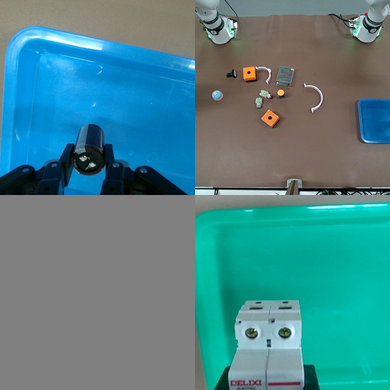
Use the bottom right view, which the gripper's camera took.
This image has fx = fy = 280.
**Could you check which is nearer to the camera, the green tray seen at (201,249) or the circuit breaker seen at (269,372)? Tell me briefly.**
Should be the circuit breaker.

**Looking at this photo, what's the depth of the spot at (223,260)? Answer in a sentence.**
The spot at (223,260) sits about 32.3 cm away.

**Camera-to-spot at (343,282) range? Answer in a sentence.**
That's 33.6 cm.

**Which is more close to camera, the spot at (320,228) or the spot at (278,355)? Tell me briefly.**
The spot at (278,355).

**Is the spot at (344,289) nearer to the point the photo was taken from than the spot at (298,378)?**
no

